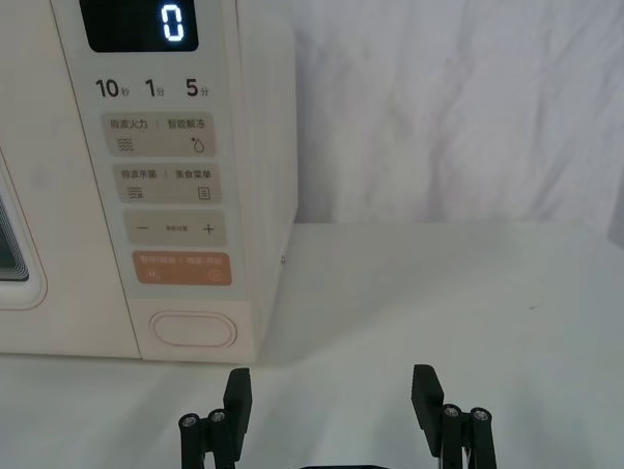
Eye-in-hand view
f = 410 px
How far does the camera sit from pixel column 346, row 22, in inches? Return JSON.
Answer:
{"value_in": 19.3}
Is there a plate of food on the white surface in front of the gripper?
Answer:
No, there is no plate of food on the white surface.
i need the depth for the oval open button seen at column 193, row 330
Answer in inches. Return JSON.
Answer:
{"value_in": 10.4}
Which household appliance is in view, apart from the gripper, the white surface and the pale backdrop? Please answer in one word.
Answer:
Microwave
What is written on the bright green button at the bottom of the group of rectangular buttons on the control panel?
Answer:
The bottom rectangular button on the control panel is orange, not bright green.
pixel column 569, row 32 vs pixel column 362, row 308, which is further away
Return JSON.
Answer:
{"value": "pixel column 569, row 32"}
